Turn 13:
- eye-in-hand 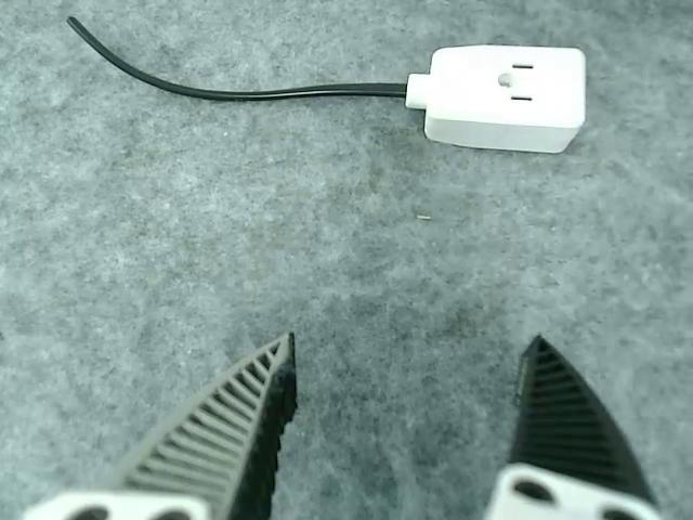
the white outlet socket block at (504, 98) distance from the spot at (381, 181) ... 4.7 centimeters
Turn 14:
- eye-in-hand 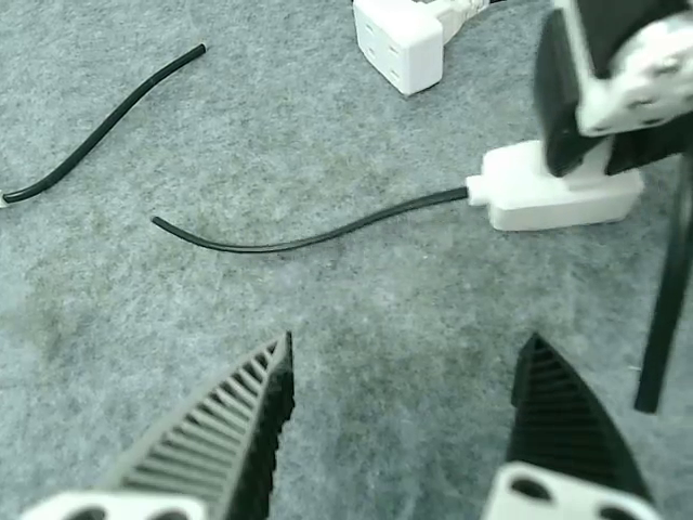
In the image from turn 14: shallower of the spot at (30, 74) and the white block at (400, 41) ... the white block at (400, 41)
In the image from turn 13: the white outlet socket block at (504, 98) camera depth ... 15.6 centimeters
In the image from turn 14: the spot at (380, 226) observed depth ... 19.3 centimeters
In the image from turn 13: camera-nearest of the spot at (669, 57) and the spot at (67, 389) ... the spot at (67, 389)
